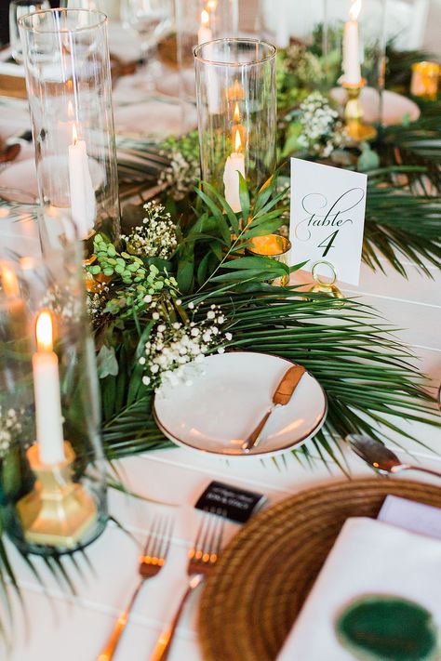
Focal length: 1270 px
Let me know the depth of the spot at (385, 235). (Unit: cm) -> 158.7
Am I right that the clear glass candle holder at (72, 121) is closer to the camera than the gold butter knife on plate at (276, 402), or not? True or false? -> False.
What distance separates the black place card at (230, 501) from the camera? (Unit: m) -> 1.132
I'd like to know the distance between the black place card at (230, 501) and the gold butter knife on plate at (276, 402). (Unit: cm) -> 12.7
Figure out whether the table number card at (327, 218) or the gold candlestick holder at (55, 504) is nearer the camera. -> gold candlestick holder
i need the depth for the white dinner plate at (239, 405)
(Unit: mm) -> 1227
